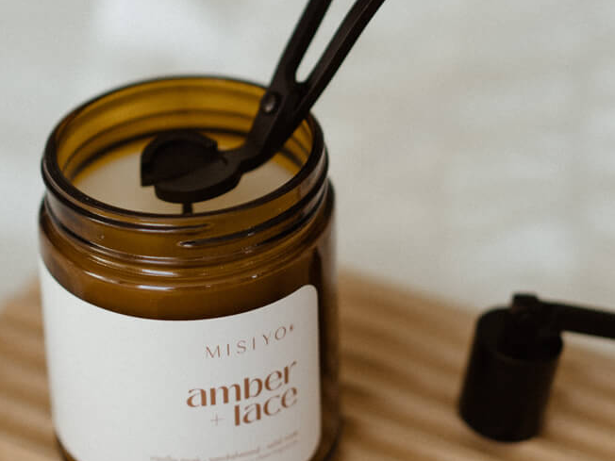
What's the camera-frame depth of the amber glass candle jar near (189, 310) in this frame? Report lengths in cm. 48.8 centimetres.
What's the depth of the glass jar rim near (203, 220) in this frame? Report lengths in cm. 48.3 centimetres.
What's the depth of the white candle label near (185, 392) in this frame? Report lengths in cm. 49.1 centimetres.
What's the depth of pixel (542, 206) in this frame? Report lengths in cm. 67.0 centimetres.
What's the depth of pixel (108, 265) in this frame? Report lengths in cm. 49.1 centimetres.
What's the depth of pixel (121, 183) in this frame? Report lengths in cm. 52.3 centimetres.
